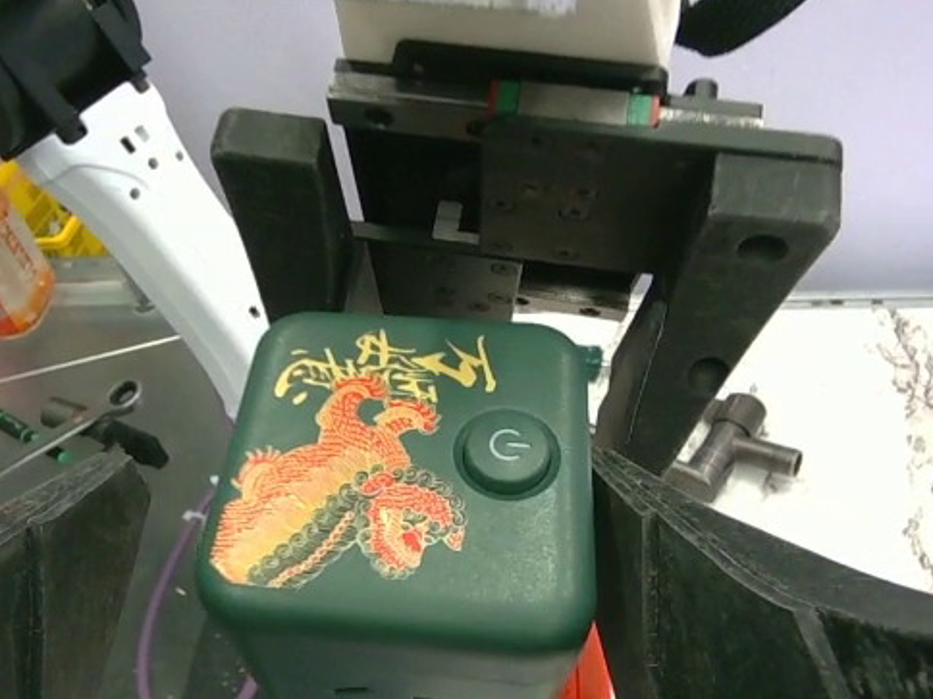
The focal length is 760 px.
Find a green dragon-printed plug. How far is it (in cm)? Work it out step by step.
Pixel: (394, 567)
Edges: (213, 509), (592, 538)
Span in pixels = sqrt((592 - 213)^2 + (538 - 509)^2) = 380 px
Physical span: about 5.4 cm
Distance = focal length * physical span / span in pixels = 760 * 5.4 / 380 = 10.8 cm
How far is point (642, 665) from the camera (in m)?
0.108
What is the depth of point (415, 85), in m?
0.141
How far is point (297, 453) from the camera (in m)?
0.114
